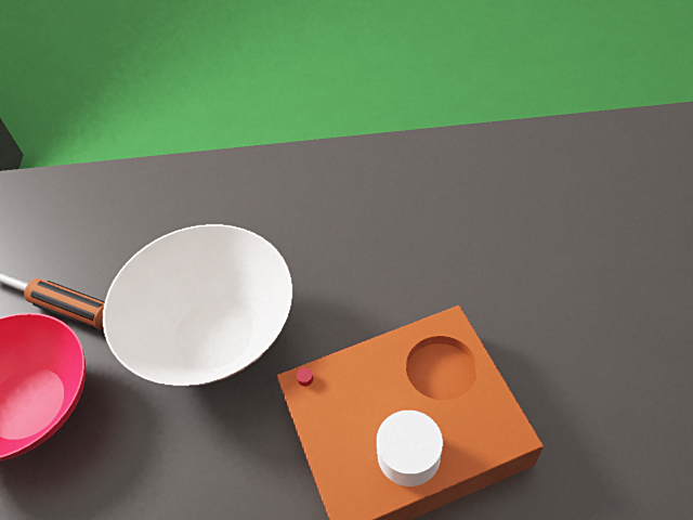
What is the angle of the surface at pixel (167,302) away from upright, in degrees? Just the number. 41
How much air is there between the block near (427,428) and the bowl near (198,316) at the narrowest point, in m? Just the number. 0.017
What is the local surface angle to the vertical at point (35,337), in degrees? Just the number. 41
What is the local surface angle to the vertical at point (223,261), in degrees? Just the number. 37
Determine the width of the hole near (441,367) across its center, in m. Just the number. 0.047
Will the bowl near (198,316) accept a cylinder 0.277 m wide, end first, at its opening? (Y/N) N.
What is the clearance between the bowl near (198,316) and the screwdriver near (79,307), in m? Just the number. 0.030
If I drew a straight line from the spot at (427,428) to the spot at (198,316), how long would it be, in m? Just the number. 0.209
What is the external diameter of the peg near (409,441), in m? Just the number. 0.038
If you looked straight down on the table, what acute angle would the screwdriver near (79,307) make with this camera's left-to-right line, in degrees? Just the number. 24
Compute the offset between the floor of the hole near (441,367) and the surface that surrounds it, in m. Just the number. 0.011
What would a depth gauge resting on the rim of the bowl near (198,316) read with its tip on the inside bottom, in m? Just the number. 0.049
